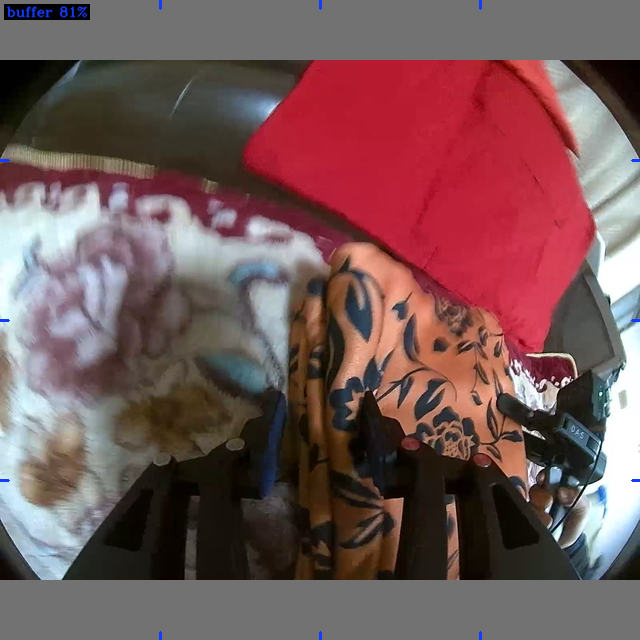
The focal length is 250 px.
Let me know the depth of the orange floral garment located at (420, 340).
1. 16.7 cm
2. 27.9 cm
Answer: 1. 16.7 cm
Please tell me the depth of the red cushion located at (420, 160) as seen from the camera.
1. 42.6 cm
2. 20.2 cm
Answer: 2. 20.2 cm
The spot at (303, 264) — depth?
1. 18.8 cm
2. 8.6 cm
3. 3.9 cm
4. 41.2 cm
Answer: 1. 18.8 cm
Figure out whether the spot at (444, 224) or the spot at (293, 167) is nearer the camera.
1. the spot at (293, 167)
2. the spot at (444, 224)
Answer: 1. the spot at (293, 167)
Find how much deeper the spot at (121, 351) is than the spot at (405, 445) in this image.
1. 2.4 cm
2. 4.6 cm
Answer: 1. 2.4 cm
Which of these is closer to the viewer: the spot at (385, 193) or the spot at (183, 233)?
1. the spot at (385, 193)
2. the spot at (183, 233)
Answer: 2. the spot at (183, 233)
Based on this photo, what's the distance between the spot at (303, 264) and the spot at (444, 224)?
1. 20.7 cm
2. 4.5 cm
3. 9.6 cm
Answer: 1. 20.7 cm
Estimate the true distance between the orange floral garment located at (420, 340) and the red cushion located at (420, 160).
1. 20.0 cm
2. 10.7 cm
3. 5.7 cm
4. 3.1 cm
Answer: 1. 20.0 cm
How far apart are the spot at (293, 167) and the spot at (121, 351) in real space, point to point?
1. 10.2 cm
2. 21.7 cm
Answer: 2. 21.7 cm
